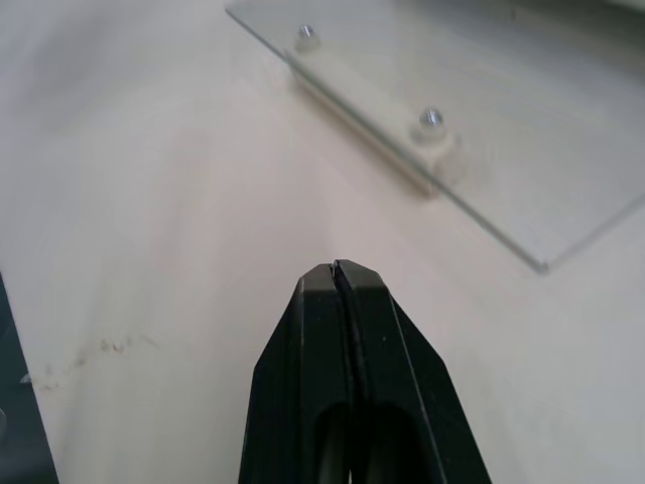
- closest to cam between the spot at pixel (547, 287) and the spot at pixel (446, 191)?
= spot at pixel (547, 287)
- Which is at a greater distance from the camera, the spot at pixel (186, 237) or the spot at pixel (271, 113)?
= spot at pixel (271, 113)
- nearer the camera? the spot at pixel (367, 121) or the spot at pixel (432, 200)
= spot at pixel (432, 200)
